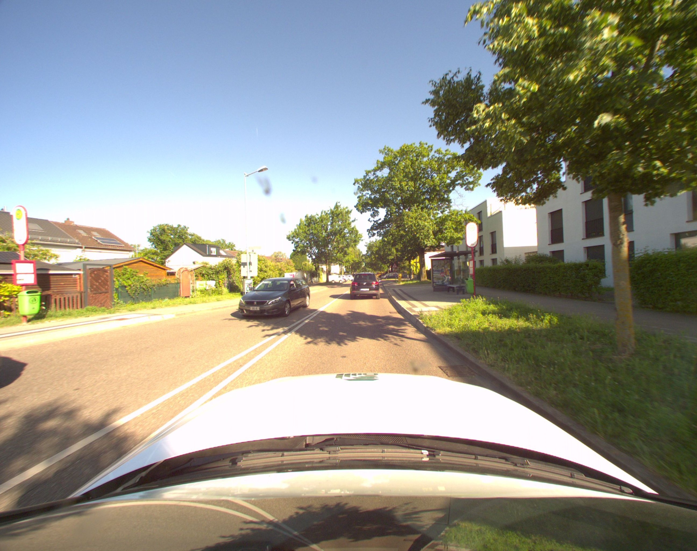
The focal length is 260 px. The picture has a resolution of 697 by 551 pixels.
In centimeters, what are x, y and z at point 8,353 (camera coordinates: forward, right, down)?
(351, -464, 105)

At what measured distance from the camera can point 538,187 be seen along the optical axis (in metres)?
4.39

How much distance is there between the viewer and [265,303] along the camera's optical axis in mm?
9611

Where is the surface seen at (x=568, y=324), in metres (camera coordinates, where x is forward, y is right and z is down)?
(6.02, 4.97, 1.16)

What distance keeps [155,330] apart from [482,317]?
9.32 meters

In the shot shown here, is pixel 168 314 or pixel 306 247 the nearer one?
pixel 168 314

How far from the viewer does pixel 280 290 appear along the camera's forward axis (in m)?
10.3

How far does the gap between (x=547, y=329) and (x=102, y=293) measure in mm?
16633

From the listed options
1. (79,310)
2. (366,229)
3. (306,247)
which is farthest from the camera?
(306,247)

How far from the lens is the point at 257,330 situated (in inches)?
293

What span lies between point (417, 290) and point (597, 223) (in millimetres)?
11325

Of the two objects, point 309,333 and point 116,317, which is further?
point 116,317

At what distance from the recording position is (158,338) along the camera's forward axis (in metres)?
6.50

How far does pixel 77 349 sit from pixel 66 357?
0.76 m

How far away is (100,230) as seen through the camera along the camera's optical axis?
3248cm

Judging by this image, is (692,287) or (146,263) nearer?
(692,287)

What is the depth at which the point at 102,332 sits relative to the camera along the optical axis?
7.22 m

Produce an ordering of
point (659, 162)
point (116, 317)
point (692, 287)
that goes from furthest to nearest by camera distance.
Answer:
point (116, 317) > point (692, 287) > point (659, 162)

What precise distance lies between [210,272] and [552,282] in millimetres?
21162

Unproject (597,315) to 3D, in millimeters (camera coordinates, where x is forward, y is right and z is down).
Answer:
(6946, 6499, 1094)

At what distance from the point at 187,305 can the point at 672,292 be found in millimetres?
17481

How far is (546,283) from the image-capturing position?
39.8ft

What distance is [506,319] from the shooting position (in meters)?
7.19
